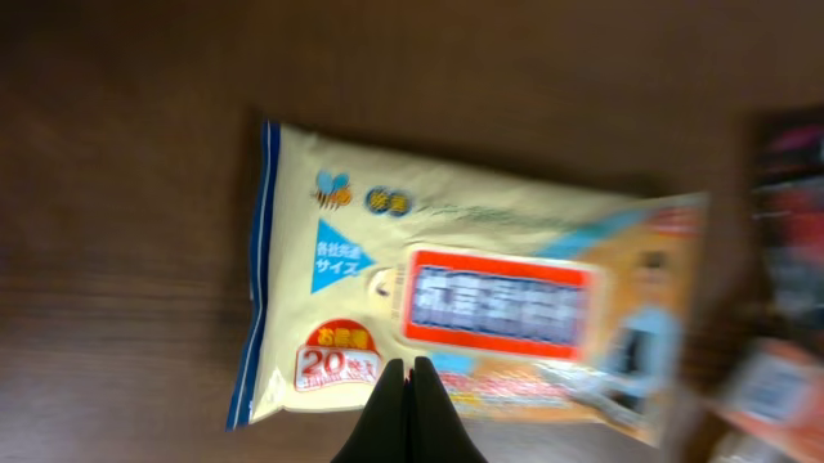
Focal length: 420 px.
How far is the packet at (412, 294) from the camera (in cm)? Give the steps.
Physical span ≈ 21.4 cm
Endpoints: (251, 275), (680, 326)
Span in the image = √((680 − 251)² + (326 − 275)²) = 432 px
Distance from the camera = focal length × physical span / span in the image = 420 × 21.4 / 432 = 20.8 cm
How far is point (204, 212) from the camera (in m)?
0.199
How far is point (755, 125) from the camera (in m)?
0.244
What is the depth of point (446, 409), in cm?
6.9
